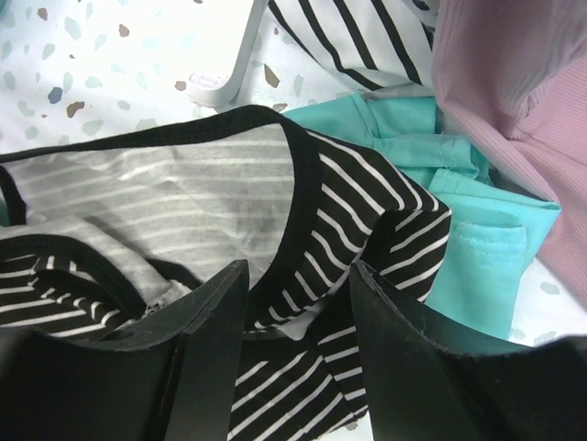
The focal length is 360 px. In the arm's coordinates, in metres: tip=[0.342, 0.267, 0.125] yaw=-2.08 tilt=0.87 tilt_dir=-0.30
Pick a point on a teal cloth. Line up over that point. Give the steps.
Teal cloth: at (500, 227)
Where the gripper would land: (300, 267)
Gap right in the picture ≈ 0.092 m
Gap up in the picture ≈ 0.016 m
Picture right, in the arm's axes = (cos(yaw), sin(yaw)) = (cos(-2.08), sin(-2.08)) = (-0.487, -0.873)
Picture up, in the arm's axes = (-sin(yaw), cos(yaw)) = (0.873, -0.487)
Move = gap right × picture right + gap up × picture up = 0.092 × (-0.487, -0.873) + 0.016 × (0.873, -0.487) = (-0.031, -0.088) m
Goal = tip + move = (0.342, 0.267) + (-0.031, -0.088) = (0.311, 0.179) m
Length of the move = √((-0.031)² + (-0.088)²) = 0.093 m
Lined up before moving (within 0.02 m)? 0.093 ≥ 0.02, so no
